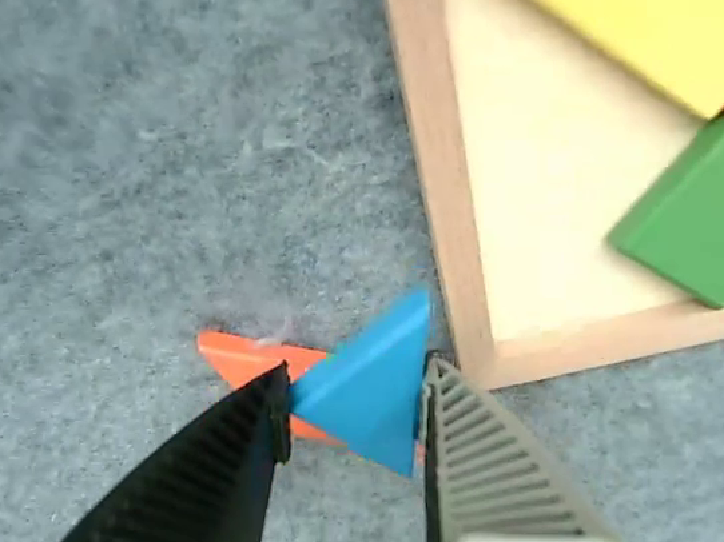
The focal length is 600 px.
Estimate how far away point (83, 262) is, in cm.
14.8
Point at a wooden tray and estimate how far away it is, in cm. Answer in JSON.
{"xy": [541, 140], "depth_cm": 13.2}
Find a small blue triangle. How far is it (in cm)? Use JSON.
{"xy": [359, 394], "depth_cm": 12.0}
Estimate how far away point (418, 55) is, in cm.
11.5
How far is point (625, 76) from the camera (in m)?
0.125
